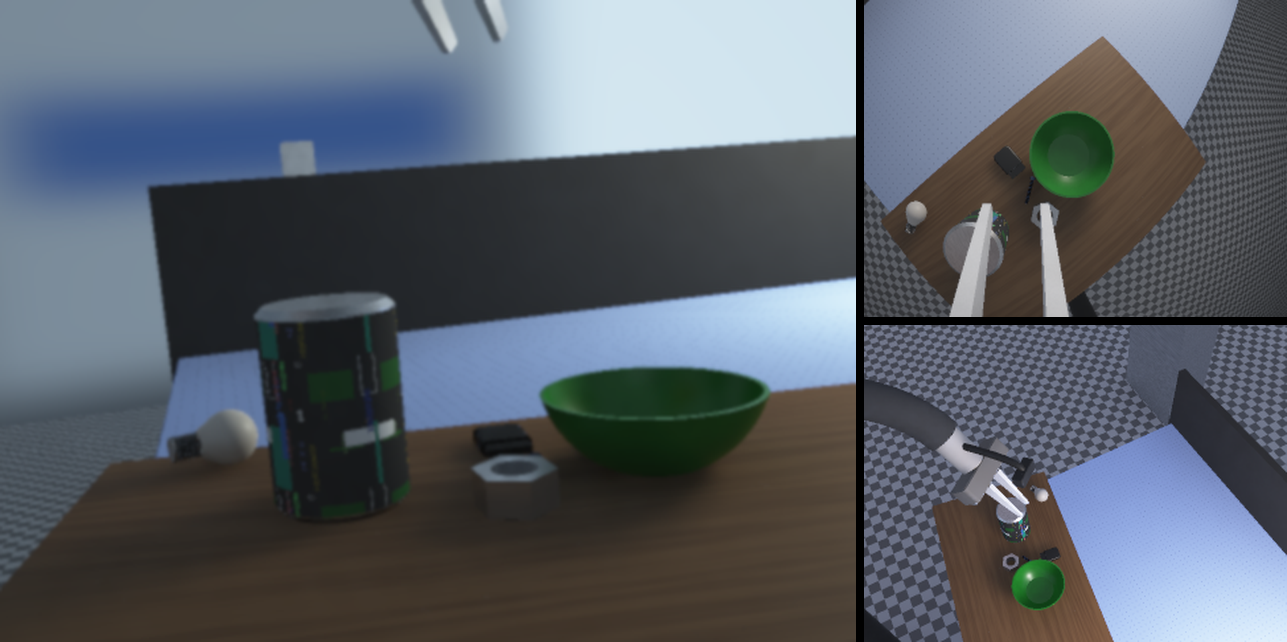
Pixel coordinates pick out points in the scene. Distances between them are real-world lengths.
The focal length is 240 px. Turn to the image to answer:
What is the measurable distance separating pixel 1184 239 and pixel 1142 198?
1.270 m

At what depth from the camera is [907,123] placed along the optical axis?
328 mm

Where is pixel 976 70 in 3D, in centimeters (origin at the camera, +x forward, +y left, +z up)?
(35.7, 16.7, 14.8)

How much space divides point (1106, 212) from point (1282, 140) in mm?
2395

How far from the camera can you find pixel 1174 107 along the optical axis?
1.414 feet

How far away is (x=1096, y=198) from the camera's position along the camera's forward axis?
1.278 feet

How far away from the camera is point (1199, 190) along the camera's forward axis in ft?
4.759

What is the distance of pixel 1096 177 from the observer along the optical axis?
0.364m

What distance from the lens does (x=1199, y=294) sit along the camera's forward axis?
1.444 metres

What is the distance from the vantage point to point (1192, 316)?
1433 millimetres

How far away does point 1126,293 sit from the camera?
1.321m

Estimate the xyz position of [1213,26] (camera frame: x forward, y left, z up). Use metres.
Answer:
(0.478, -0.373, 0.316)

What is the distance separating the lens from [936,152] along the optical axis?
1.111 ft

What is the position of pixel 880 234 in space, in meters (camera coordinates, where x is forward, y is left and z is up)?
(1.027, 1.120, -0.509)
